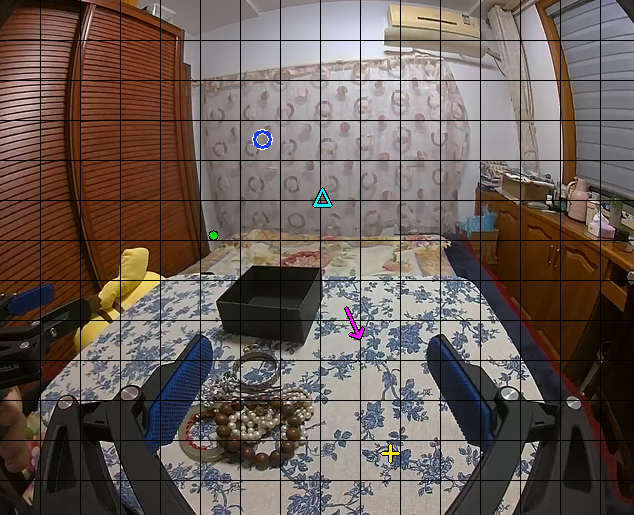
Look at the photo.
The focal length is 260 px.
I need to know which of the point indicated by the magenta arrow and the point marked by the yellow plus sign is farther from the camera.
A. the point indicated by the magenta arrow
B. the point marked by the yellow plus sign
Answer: A. the point indicated by the magenta arrow
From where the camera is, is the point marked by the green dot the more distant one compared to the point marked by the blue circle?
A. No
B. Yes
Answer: B. Yes
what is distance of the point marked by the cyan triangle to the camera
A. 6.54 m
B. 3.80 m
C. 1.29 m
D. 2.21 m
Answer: D. 2.21 m
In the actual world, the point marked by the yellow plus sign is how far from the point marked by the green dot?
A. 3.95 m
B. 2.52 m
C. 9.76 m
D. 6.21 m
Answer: B. 2.52 m
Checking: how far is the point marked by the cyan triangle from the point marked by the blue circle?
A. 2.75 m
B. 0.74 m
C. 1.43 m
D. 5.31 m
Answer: B. 0.74 m
